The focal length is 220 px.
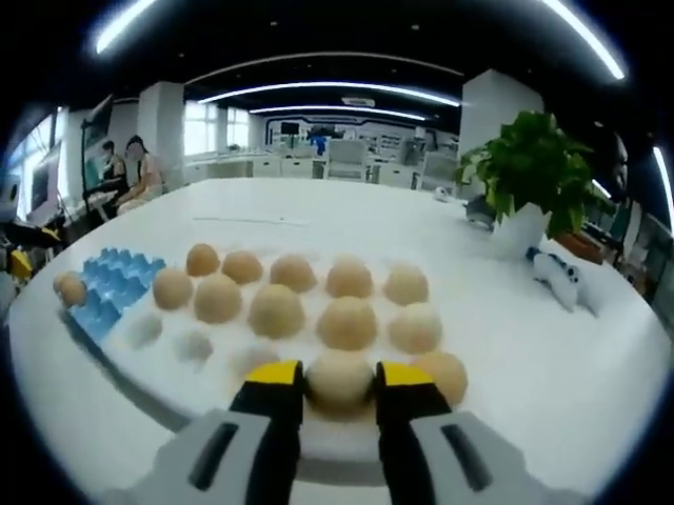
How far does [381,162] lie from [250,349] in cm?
287.4

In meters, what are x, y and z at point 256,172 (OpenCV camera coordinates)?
(-1.032, -1.098, 2.450)

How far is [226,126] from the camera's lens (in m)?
4.825

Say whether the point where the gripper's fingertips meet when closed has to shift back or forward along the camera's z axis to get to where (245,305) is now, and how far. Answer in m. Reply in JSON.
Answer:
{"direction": "forward", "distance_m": 0.033}

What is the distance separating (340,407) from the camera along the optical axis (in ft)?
0.293

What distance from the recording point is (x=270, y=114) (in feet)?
17.590

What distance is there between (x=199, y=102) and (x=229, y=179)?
5.443m

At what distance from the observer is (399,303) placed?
176 millimetres

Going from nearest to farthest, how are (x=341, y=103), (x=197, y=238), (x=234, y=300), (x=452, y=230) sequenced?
(x=234, y=300)
(x=197, y=238)
(x=452, y=230)
(x=341, y=103)

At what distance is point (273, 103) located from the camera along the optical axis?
16.735 feet

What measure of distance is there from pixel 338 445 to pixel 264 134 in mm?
7157

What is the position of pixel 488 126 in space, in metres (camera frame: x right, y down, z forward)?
(1.981, -1.788, 2.048)

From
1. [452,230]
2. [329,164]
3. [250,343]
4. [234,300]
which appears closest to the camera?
[250,343]

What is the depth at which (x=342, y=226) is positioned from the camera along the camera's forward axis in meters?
0.424

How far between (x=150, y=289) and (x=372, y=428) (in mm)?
224

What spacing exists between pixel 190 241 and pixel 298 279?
0.273 m

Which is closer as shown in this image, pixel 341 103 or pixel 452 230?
pixel 452 230

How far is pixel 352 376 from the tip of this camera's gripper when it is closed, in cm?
3.1

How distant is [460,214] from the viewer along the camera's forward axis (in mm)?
647

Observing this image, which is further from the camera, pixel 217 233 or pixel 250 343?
pixel 217 233

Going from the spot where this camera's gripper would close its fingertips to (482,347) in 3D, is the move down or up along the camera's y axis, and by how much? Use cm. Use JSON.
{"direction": "down", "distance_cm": 2.8}

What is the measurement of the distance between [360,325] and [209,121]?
649.2cm

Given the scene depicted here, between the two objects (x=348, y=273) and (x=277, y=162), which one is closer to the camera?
(x=348, y=273)

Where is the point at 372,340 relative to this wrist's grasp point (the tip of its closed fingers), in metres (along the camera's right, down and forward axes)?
(0.010, -0.003, 0.011)

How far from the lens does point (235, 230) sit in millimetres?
377

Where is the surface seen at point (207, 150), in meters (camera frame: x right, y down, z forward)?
(-3.455, -2.877, 4.527)

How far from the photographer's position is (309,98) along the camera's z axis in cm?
501.9
